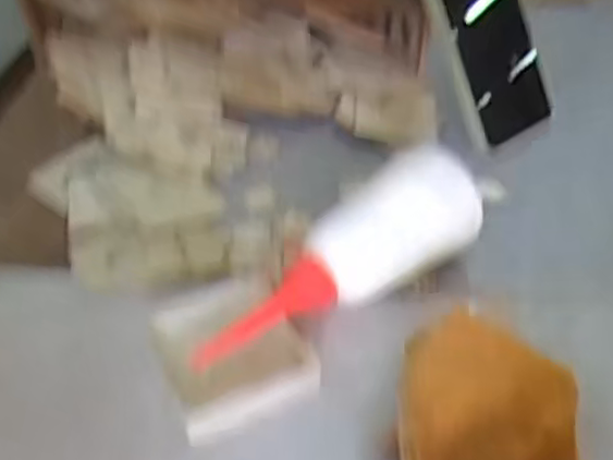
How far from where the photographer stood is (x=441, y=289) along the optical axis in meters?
0.433

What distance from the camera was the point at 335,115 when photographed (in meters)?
0.580

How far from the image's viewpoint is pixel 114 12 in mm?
566

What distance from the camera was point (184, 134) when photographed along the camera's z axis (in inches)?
22.01

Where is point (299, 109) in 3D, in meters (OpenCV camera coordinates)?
(-0.005, -0.090, 0.583)

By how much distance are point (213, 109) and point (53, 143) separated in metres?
0.121

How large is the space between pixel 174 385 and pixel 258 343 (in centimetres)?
4.6

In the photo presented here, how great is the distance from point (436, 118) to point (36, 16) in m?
0.300

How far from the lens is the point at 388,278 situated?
417 millimetres

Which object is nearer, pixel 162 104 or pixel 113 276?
pixel 113 276

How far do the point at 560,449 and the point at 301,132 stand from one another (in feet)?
1.088

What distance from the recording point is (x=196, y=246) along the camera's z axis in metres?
0.470

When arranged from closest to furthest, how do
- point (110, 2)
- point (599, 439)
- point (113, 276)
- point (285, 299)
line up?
point (599, 439) → point (285, 299) → point (113, 276) → point (110, 2)

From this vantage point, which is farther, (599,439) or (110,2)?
(110,2)

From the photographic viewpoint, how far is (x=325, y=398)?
0.365 meters

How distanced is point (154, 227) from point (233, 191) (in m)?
0.062

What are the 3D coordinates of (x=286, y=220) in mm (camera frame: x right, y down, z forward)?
(-13, -6, 505)

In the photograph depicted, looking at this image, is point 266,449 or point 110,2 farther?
point 110,2

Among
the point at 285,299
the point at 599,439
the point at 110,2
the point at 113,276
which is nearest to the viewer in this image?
the point at 599,439

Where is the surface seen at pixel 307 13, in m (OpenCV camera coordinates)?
(0.001, -0.161, 0.586)

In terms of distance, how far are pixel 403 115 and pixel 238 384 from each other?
10.63 inches

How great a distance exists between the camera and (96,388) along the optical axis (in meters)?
0.371

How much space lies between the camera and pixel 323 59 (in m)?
0.590
